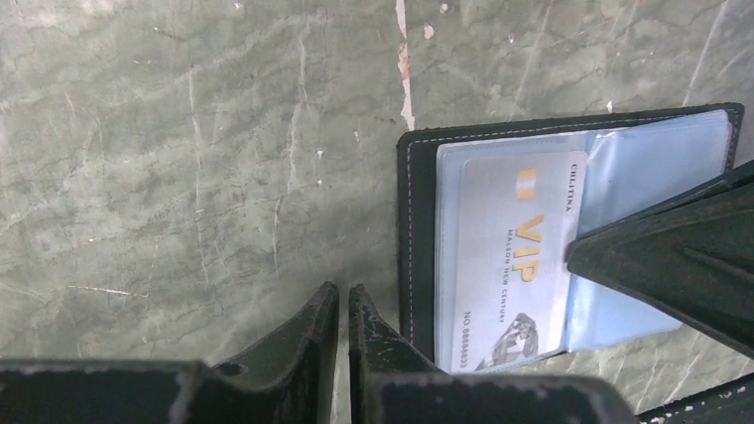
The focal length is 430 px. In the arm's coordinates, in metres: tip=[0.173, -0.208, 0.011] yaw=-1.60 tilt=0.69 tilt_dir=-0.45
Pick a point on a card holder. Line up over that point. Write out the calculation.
Card holder: at (419, 144)
Where the gripper would land: (338, 285)
Error right in the image: about 0.026 m
Error up in the image: about 0.050 m
Image right, in the arm's axes = (cos(yaw), sin(yaw)) = (cos(-1.60), sin(-1.60)) = (-0.029, -1.000)
Image up, in the arm's axes = (-sin(yaw), cos(yaw)) = (1.000, -0.029)
Move = error right * image right + error up * image up = 0.026 * (-0.029, -1.000) + 0.050 * (1.000, -0.029) = (0.049, -0.027) m
Target = tip + move = (0.173, -0.208) + (0.049, -0.027) = (0.222, -0.235) m
Length of the move = sqrt(0.049^2 + (-0.027)^2) = 0.056 m
Lined up to begin with (within 0.02 m)? 0.056 >= 0.02, so no
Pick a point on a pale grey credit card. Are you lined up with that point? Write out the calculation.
Pale grey credit card: at (521, 189)
Where the gripper would land: (338, 285)
Error right in the image: about 0.065 m
Error up in the image: about 0.034 m
Image right, in the arm's axes = (cos(yaw), sin(yaw)) = (cos(-1.60), sin(-1.60)) = (-0.029, -1.000)
Image up, in the arm's axes = (-sin(yaw), cos(yaw)) = (1.000, -0.029)
Move = error right * image right + error up * image up = 0.065 * (-0.029, -1.000) + 0.034 * (1.000, -0.029) = (0.032, -0.066) m
Target = tip + move = (0.173, -0.208) + (0.032, -0.066) = (0.205, -0.274) m
Length of the move = sqrt(0.032^2 + (-0.066)^2) = 0.073 m
Lined up (within 0.02 m)? 0.073 >= 0.02, so no
